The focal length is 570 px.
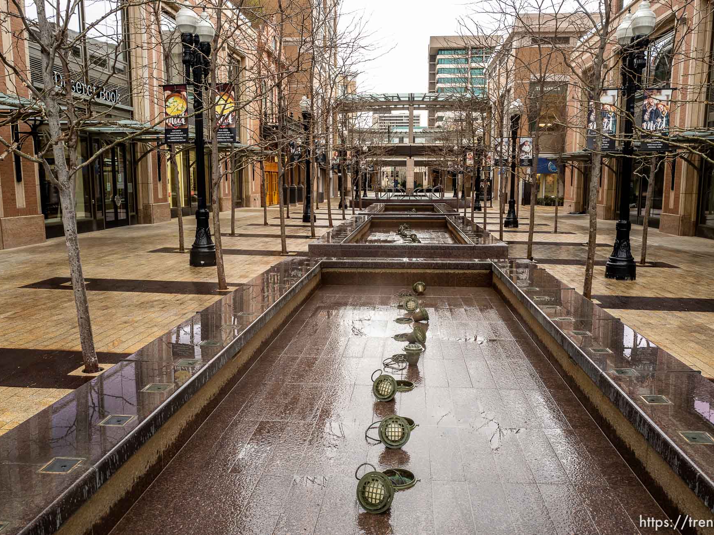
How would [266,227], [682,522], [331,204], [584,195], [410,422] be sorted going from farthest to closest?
[331,204]
[584,195]
[266,227]
[410,422]
[682,522]

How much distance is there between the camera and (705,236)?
21.8 metres

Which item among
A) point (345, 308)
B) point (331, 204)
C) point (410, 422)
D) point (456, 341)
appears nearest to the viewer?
point (410, 422)

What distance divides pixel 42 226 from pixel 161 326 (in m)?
13.0

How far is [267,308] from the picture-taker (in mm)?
7177

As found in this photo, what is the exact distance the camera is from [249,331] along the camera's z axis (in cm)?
631

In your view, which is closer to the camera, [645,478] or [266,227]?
[645,478]

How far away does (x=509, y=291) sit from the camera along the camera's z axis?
9.28 m

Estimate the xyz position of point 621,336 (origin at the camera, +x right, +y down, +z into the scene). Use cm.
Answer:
(273, 71, 589)

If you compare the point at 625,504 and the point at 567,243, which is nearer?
the point at 625,504

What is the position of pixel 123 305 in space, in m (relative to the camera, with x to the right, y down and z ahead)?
(-3.88, 0.63, 9.59)

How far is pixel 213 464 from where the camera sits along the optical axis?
4.22 m

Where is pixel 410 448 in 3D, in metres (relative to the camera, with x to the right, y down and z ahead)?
(0.41, 1.40, 4.42)

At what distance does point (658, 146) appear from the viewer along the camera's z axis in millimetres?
12594

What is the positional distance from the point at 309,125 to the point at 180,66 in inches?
503

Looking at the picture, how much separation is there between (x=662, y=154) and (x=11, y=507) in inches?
312

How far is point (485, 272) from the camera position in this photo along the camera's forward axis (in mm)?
10920

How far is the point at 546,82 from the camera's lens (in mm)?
16082

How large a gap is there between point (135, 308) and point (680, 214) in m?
21.6

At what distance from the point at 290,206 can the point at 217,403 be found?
42374 millimetres

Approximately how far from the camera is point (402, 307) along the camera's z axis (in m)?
8.94

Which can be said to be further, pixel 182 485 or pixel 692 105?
pixel 692 105

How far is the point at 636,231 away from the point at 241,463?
2538 centimetres
